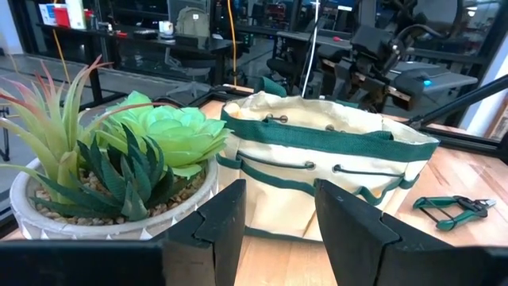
Mirror this picture across its horizontal midline: is the potted plant at (x=85, y=197) now right or left of centre?
Left.
Sorting detections by x ascending, would the white plant pot at (x=40, y=227) come before or after an object sitting exactly at the image centre?
Before.
